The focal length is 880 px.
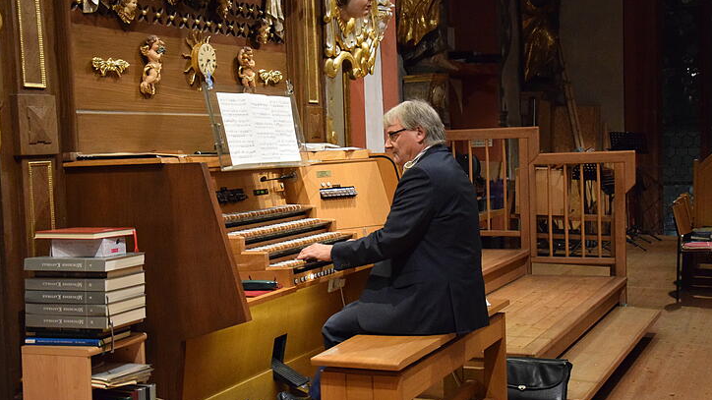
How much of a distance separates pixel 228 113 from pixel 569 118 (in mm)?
9939

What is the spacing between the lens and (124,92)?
3.82 metres

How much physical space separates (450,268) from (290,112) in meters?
1.39

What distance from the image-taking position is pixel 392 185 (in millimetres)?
4816

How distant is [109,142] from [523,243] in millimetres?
4411

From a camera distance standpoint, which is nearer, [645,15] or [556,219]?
[556,219]

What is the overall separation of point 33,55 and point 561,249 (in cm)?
824

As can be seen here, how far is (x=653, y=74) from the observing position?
13145mm

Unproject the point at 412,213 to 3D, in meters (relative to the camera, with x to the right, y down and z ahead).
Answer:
(0.21, 0.05, 3.30)

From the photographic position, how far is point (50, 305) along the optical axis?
10.1 feet

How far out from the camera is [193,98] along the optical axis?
13.9ft

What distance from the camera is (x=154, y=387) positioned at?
10.5 feet

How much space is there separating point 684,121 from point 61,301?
11851 mm

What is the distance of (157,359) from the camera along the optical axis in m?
3.34

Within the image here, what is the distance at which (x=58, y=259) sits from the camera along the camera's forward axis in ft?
10.1

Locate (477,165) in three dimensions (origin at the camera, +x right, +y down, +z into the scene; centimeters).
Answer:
(125, -35, 905)

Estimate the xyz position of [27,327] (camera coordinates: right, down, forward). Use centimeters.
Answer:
(-117, 45, 313)

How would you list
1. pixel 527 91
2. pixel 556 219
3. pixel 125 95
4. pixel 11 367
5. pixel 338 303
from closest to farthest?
pixel 11 367, pixel 125 95, pixel 338 303, pixel 556 219, pixel 527 91

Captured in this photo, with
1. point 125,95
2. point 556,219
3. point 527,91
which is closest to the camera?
point 125,95

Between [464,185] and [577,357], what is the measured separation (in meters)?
2.20

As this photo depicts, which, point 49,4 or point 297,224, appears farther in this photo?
point 297,224

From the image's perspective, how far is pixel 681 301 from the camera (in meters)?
7.47

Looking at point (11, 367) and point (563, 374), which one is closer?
point (11, 367)
